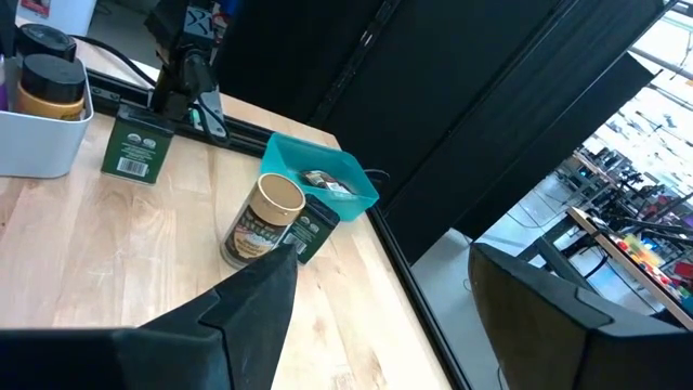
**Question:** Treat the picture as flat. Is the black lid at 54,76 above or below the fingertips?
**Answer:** above

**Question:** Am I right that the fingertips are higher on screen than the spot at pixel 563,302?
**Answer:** yes

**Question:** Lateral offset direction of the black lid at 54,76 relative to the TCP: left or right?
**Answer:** left

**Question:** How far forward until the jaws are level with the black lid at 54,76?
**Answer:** 0.227 m

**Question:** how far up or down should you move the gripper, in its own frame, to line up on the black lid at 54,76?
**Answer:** 0.048 m up

